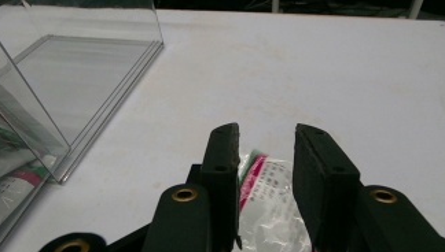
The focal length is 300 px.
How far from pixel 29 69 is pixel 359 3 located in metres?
2.116

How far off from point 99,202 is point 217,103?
11.9 centimetres

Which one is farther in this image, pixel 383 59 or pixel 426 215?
pixel 383 59

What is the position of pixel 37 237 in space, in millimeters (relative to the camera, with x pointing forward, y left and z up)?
(181, 109, -67)

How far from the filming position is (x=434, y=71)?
0.877ft

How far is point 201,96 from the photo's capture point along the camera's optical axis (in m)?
0.266

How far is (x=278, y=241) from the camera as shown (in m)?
0.165

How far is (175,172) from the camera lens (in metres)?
0.207

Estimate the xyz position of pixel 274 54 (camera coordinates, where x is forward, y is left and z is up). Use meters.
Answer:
(0.307, -0.053, 0.074)

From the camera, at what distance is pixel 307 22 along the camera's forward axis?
1.157ft

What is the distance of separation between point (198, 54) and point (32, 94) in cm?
17.2

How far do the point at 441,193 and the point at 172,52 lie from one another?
0.269 meters

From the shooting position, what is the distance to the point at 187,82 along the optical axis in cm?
28.2

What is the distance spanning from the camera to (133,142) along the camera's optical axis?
0.758 feet

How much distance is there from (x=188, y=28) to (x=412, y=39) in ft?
0.822

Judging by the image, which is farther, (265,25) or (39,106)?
(265,25)

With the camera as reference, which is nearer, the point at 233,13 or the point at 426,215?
the point at 426,215

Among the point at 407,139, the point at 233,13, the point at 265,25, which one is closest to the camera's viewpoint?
the point at 407,139

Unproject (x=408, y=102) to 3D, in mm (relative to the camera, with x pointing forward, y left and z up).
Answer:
(241, -156, 20)

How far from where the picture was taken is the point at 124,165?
21.6 cm

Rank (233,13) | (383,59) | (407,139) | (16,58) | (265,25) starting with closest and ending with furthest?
1. (16,58)
2. (407,139)
3. (383,59)
4. (265,25)
5. (233,13)

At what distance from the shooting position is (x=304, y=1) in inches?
76.81

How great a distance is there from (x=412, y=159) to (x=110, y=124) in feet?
0.754
